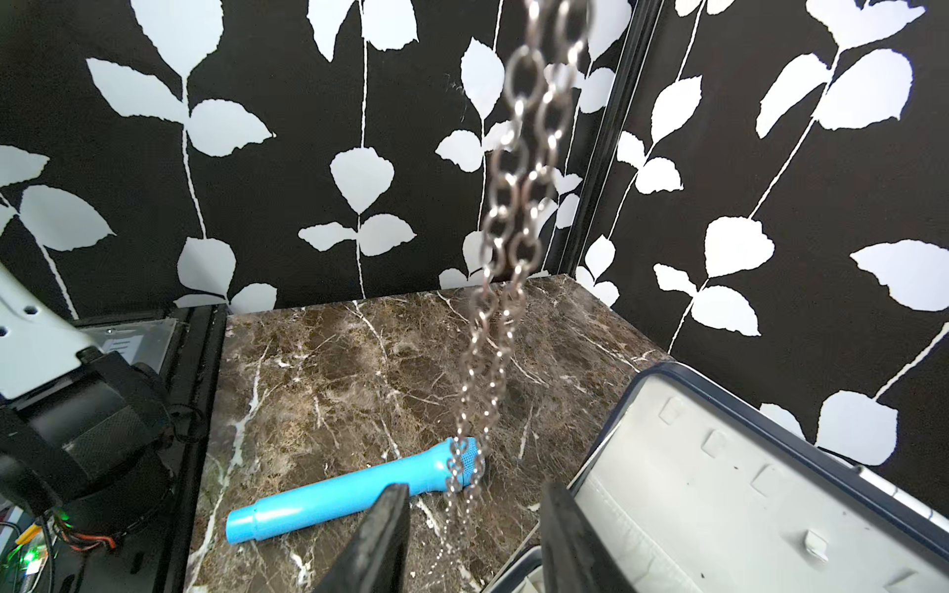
forward distance from the gripper tips along the gripper's axis to the blue microphone at pixel (350, 492): 5.6 inches
